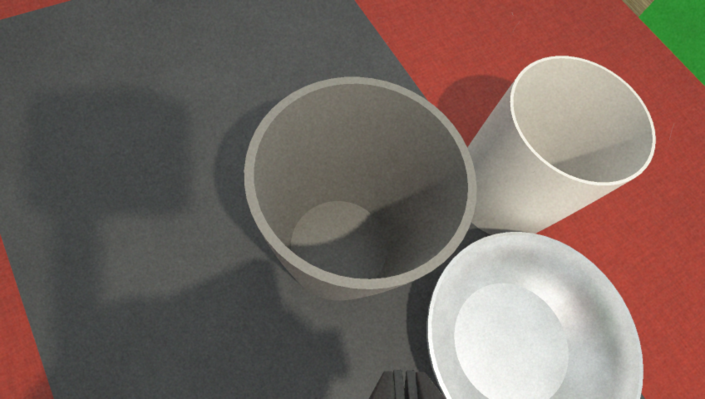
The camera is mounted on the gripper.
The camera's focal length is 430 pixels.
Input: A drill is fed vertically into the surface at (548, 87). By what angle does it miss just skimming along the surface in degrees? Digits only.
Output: 1
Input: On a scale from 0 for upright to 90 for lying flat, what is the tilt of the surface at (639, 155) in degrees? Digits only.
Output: 0
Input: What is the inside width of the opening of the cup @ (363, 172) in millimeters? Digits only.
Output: 89
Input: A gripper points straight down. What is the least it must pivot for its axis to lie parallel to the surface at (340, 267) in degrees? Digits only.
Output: 90
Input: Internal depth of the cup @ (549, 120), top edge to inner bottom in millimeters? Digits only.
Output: 92
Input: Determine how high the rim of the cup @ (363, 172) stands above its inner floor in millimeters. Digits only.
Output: 107
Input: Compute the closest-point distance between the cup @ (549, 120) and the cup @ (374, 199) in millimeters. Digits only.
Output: 42
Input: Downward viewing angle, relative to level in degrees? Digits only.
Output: 66
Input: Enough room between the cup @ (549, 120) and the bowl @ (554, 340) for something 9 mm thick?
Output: No
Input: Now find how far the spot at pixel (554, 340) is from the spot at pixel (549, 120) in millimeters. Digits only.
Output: 143
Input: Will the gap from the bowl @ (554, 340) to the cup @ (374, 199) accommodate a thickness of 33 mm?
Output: No
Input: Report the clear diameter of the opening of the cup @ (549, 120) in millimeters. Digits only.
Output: 77
